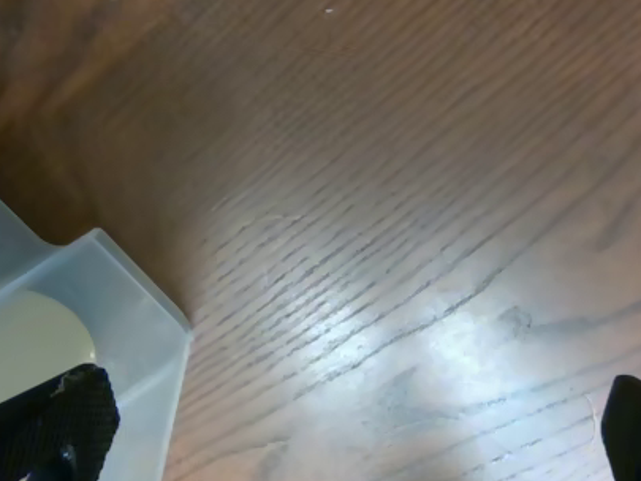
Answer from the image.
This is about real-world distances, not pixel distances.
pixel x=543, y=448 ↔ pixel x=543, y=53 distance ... 8 inches
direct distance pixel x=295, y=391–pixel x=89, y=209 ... 5 inches
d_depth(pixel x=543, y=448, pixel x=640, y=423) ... 7 inches
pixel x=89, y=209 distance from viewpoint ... 8 inches
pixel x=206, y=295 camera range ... 9 inches
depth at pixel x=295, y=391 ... 10 inches
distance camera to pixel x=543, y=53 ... 7 inches
